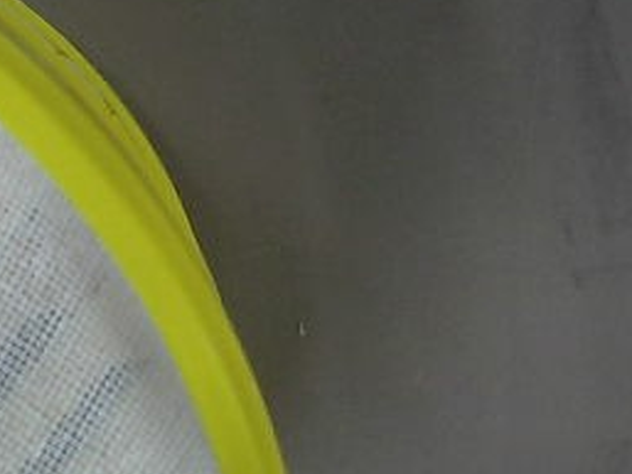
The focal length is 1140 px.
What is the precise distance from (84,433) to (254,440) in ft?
0.13

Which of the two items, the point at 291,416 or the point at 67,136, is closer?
the point at 67,136

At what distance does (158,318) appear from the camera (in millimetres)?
129

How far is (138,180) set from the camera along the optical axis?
12.8cm

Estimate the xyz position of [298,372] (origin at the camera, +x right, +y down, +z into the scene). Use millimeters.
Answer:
(-4, 31, 263)

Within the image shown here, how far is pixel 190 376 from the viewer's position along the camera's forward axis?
13.0 centimetres

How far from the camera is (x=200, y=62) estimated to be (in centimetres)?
25.0

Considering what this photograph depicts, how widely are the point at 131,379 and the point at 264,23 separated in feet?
0.38

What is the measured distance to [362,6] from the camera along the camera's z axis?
0.825ft

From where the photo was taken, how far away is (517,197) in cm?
26.1

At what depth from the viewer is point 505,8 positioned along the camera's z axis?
0.835 feet

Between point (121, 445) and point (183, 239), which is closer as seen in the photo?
point (183, 239)

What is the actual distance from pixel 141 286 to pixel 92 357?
0.112 ft

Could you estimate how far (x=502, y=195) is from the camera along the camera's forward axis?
0.26 metres

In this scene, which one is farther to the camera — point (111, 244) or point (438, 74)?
point (438, 74)

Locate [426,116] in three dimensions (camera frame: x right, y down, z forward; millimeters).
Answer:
(24, -27, 257)

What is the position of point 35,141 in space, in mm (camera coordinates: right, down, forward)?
(-31, -11, 124)

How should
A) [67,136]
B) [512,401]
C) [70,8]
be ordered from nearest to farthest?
1. [67,136]
2. [70,8]
3. [512,401]

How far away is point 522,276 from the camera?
26.4 centimetres

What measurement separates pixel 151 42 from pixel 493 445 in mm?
121

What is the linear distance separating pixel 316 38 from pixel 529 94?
4.9 cm

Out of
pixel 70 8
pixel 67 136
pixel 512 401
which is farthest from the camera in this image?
pixel 512 401

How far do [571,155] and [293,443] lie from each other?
0.298ft
